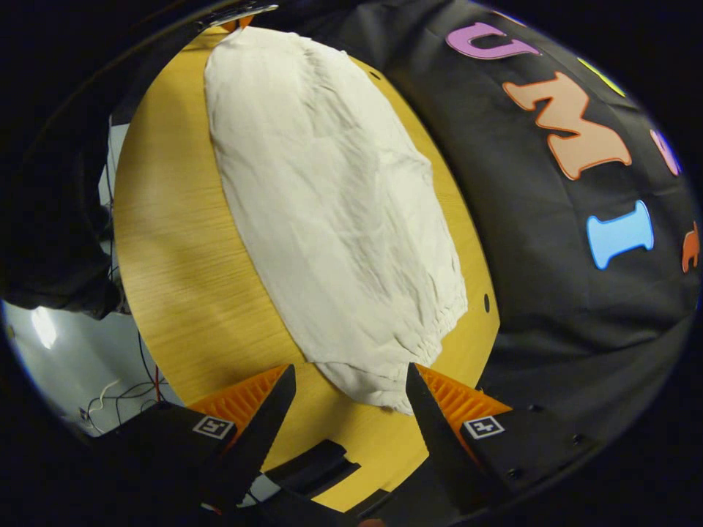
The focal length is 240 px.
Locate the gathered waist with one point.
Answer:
(428, 329)

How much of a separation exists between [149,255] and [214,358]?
0.291 ft

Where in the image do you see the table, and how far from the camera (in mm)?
[175, 256], 125 mm

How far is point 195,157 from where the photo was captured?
0.14m

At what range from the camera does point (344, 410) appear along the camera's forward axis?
0.591 ft

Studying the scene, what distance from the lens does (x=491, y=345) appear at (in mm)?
513

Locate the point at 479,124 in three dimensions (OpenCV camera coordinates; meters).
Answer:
(0.378, -0.472, 0.505)

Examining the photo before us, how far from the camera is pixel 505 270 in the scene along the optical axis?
607 millimetres

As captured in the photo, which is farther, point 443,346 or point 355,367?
point 443,346

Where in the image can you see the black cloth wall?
(578,293)

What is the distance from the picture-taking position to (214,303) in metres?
0.14

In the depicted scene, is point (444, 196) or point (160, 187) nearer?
point (160, 187)

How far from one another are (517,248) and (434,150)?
0.41 m

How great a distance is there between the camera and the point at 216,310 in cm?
13.7

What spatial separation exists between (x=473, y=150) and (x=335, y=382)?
741mm

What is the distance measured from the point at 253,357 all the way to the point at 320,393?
0.07 meters

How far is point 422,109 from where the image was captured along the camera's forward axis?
61.7 cm

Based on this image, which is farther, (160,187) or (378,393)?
(378,393)

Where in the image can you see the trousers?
(337, 205)

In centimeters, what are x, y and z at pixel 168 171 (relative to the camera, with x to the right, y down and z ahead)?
(-13.9, -8.1, 12.5)

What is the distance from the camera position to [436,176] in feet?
1.71
